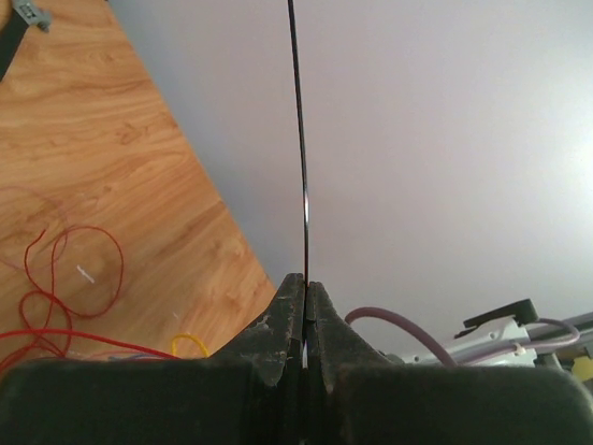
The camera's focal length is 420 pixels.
**Which of pixel (226,323) or pixel (318,331) is the shorter distance from the camera? Reply in plain English.**
It looks like pixel (318,331) is nearer.

**Tell me the distance between pixel (474,101) and pixel (318,331). Reply in plain English.**
It comes to 741mm.

**Please tell me the depth of pixel (474,101) as seen from the camera. Reply in plain English.**
Roughly 726mm from the viewpoint.

**camera to pixel (157,344) distance pls
Reply in plain English.**
It's about 526mm away.

**Check whether the distance from the camera to pixel (119,46) is below 600mm. Reply YES or NO.**
NO.

**Tell me the distance from the viewpoint to pixel (10,44). Reply in plain English.**
It's 500mm away.

**What's the straight distance from pixel (157,344) over to pixel (10,44)? Reply in plain English.**
Approximately 397mm.

